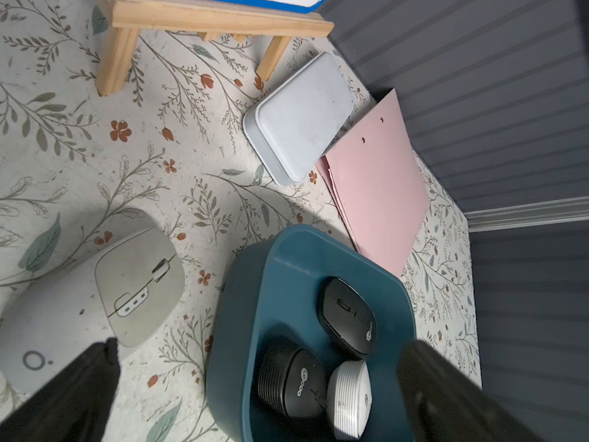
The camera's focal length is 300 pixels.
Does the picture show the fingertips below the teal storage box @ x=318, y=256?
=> Yes
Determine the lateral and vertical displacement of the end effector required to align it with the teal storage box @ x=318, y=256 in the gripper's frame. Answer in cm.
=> Right: 6.6 centimeters, down: 10.8 centimeters
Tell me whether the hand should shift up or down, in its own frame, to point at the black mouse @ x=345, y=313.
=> Down
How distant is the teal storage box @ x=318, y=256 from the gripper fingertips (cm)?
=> 21.9 centimeters
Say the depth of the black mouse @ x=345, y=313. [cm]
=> 33.0 centimeters
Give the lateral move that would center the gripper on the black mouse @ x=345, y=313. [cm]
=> Right: 10.1 centimeters
